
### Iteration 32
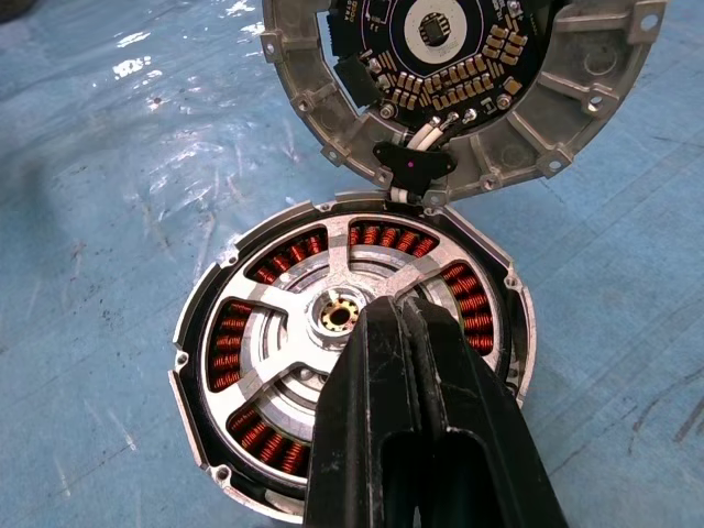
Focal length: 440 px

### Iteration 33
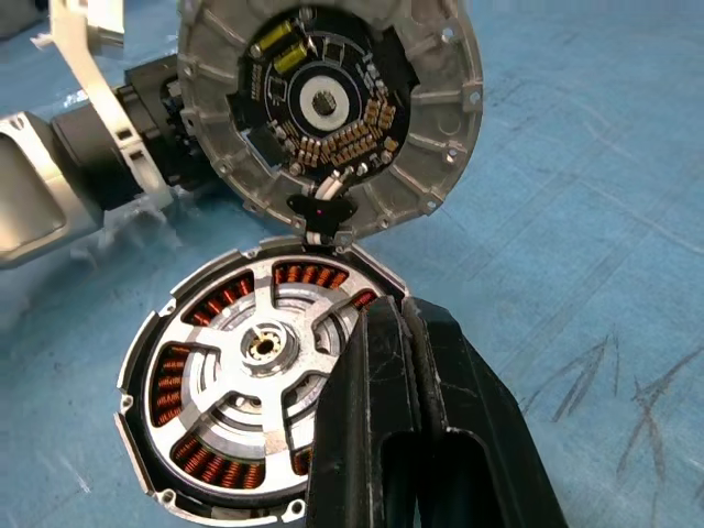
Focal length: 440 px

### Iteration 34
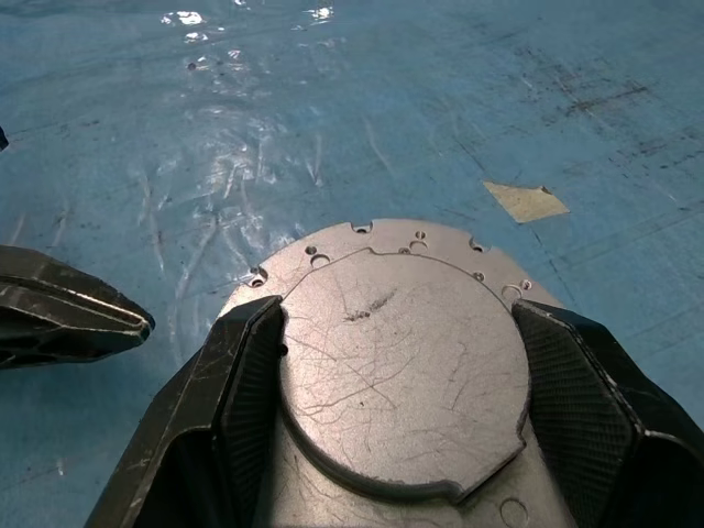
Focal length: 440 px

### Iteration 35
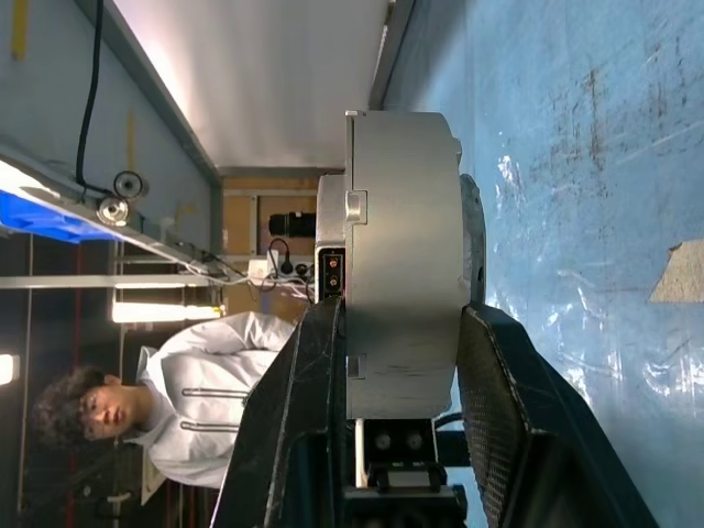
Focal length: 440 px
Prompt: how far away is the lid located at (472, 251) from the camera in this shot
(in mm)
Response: About 98 millimetres.

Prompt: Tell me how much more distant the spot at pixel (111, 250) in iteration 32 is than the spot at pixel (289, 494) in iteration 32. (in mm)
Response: About 109 millimetres.

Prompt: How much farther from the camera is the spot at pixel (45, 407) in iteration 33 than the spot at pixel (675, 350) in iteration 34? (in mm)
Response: 33 millimetres.

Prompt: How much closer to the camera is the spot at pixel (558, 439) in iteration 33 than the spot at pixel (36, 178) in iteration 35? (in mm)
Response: 268 millimetres.

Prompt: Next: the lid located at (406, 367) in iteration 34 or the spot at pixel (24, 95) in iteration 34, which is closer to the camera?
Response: The lid located at (406, 367) in iteration 34.

